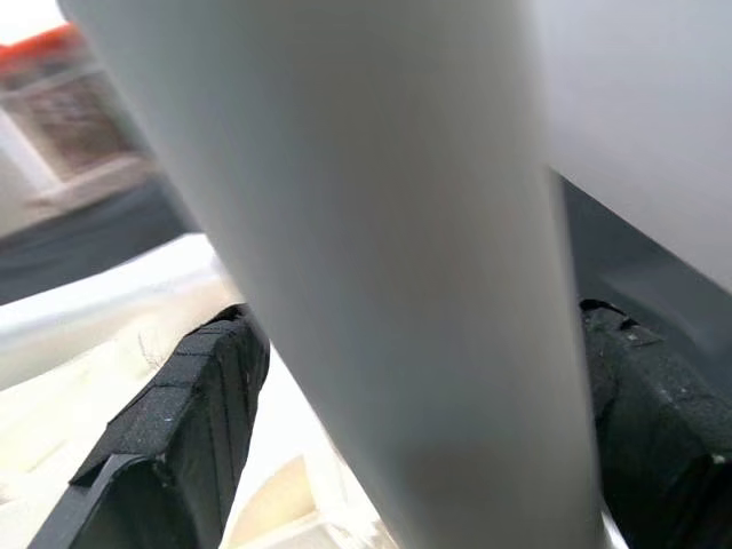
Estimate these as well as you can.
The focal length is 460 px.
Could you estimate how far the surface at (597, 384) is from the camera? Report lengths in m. Maybe 0.074 metres.
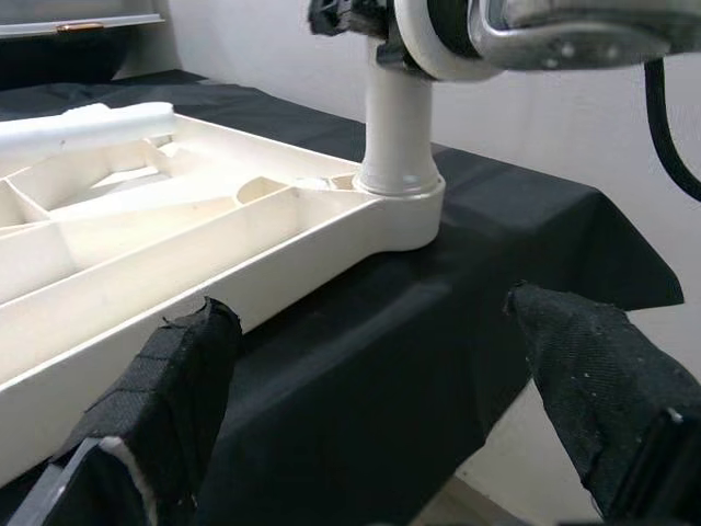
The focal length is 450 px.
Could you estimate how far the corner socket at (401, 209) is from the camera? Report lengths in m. Maybe 0.271 metres.
